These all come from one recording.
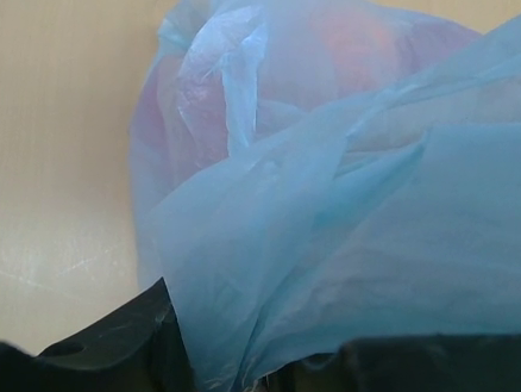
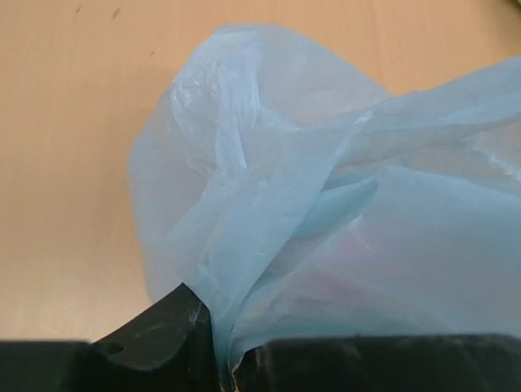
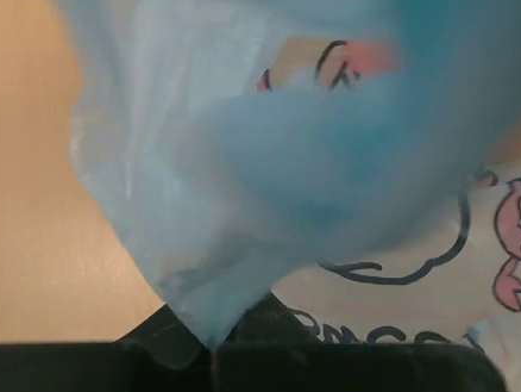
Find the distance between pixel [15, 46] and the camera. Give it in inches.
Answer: 12.4
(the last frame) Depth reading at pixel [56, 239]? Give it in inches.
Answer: 11.4
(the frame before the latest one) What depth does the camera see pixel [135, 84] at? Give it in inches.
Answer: 15.8
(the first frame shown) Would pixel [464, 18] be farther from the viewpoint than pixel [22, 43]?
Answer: Yes
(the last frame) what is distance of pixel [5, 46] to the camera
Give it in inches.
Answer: 12.3
